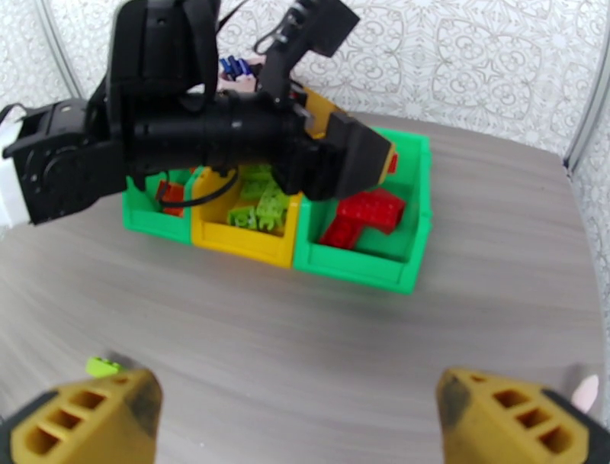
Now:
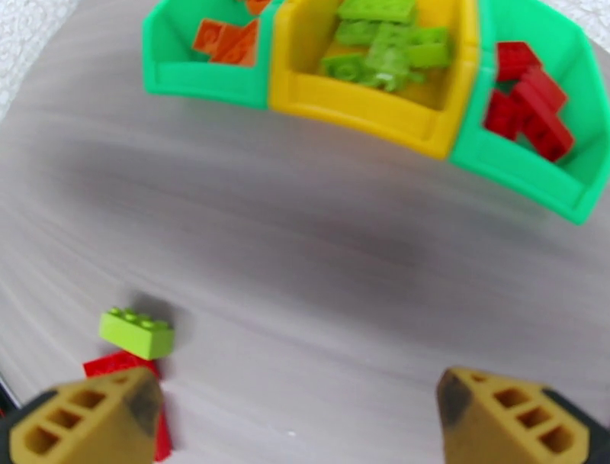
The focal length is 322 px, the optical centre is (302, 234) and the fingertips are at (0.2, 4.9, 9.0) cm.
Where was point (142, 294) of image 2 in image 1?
[115, 352]
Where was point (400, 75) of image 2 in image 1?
[276, 217]
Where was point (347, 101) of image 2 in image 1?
[233, 238]
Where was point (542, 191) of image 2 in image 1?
[365, 276]
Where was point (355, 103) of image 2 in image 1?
[237, 239]
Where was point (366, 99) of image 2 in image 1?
[243, 236]
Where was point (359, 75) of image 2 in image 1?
[250, 221]
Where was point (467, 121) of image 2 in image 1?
[298, 240]
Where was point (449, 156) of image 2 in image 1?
[292, 264]
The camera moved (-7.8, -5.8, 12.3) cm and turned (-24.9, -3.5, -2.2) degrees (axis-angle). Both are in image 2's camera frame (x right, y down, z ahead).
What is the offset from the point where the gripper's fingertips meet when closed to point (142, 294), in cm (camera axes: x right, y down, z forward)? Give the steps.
Same point in image 1: (115, 352)
Lens distortion: too large to triangulate
Depth ≈ 21.8 cm
Right of the camera ≈ -12.1 cm
Down from the camera ≈ 4.6 cm
Offset = (right, down, depth) − fingertips = (-12.1, 4.6, 21.8) − (0.2, 4.9, 9.0) = (-12.3, -0.3, 12.8) cm
Between the fingers? no
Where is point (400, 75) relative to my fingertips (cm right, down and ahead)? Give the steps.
Same point in image 1: (276, 217)
Lens distortion: too large to triangulate
Depth ≈ 19.9 cm
Right of the camera ≈ 7.1 cm
Down from the camera ≈ -11.4 cm
Offset = (right, down, depth) − fingertips = (7.1, -11.4, 19.9) − (0.2, 4.9, 9.0) = (6.9, -16.3, 10.9) cm
Between the fingers? no
